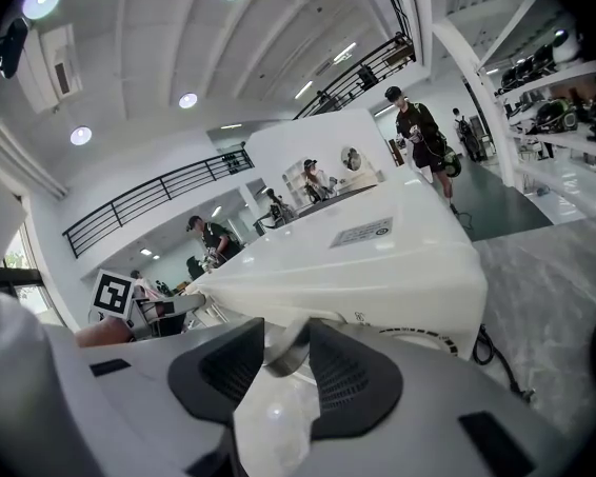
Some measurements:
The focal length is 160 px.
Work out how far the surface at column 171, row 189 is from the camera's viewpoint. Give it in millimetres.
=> It's 3250 millimetres away.
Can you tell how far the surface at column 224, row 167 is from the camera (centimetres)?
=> Roughly 429.0 centimetres.
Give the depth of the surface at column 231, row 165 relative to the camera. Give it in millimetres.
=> Roughly 4431 millimetres.
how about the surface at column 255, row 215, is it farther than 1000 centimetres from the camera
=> nope
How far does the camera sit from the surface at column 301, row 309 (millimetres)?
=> 109 millimetres, roughly.
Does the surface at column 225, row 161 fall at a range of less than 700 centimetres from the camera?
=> yep
